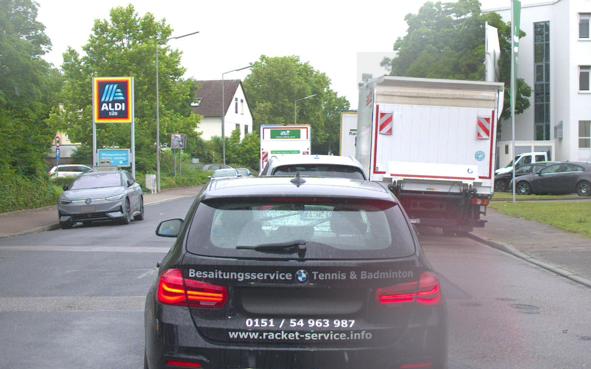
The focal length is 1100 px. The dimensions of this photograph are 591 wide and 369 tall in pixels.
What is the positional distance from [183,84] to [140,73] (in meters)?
3.73

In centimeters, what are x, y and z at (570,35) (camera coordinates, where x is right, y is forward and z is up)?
(1921, 7676, 1035)

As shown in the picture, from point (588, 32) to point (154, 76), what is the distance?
2932 centimetres

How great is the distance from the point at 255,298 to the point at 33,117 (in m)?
31.0

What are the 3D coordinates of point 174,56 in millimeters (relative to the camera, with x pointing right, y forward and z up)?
(-7809, 70891, 8269)

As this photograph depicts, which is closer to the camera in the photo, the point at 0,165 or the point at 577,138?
the point at 0,165

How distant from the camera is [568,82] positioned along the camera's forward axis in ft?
254

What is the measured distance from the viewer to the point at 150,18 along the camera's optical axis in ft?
232

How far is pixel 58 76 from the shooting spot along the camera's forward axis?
41.8 metres

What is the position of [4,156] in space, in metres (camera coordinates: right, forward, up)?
(-8.80, 33.14, 0.85)

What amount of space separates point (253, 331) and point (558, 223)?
22.1 metres

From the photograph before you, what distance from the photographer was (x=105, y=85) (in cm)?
5919

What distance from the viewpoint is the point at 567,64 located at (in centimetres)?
7741

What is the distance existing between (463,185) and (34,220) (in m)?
13.9

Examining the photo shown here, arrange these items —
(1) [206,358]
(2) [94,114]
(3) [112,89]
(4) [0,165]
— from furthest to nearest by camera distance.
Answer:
(2) [94,114]
(3) [112,89]
(4) [0,165]
(1) [206,358]

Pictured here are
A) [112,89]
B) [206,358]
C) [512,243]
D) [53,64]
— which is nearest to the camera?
[206,358]

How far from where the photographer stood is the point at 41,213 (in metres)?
34.7

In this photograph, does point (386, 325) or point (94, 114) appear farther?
point (94, 114)

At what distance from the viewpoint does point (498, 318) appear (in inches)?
438

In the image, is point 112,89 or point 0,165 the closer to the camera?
point 0,165

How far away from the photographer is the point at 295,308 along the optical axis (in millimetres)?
5681

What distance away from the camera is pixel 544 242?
70.2 ft

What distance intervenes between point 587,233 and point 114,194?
41.1 feet
